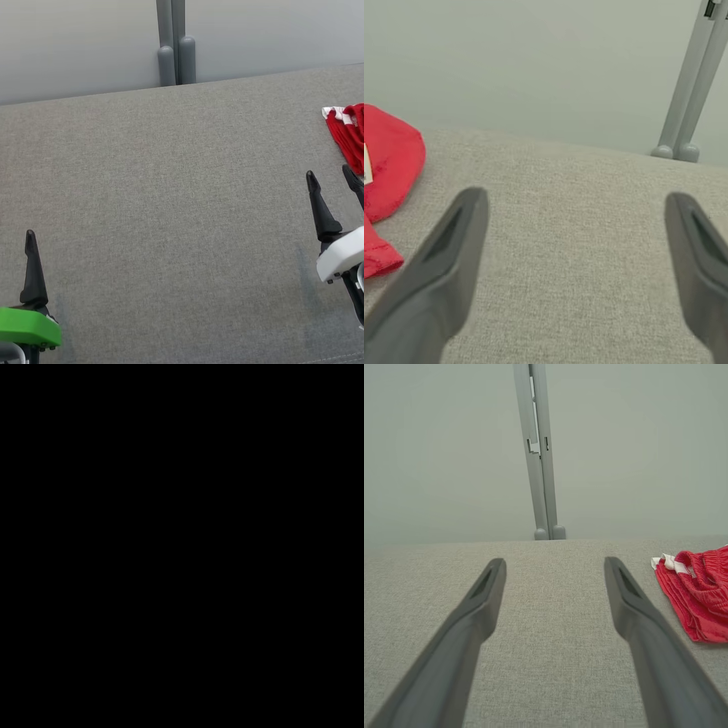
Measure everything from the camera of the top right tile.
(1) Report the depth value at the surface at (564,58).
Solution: ~69.7 centimeters
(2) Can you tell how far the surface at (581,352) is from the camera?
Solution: ~23.2 centimeters
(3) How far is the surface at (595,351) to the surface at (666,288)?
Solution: ~7.0 centimeters
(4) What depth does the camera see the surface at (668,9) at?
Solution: ~65.8 centimeters
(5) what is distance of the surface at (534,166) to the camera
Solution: ~39.2 centimeters
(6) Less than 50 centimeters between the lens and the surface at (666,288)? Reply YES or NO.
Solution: YES
